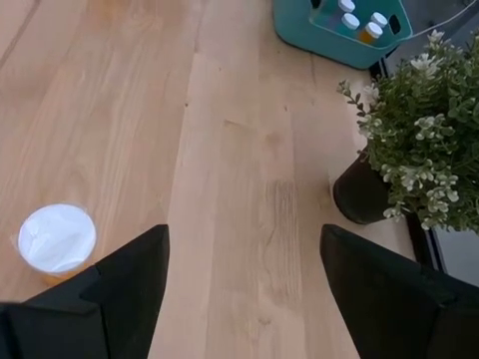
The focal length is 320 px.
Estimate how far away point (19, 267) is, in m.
0.24
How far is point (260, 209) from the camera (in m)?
0.34
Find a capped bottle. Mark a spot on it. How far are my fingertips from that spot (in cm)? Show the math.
Where the fingertips would meet: at (244, 236), depth ≈ 10.9 cm
Capped bottle: at (57, 239), depth ≈ 20.1 cm
Forward = object depth - fingertip depth = 20.1 - 10.9 = 9.2 cm
Right of the fingertips ≈ -10.7 cm
Down from the fingertips ≈ 1.8 cm
Distance = √(forward² + right² + down²) = √(9.2² + (-10.7)² + 1.8²) = 14.2 cm
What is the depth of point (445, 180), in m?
0.23
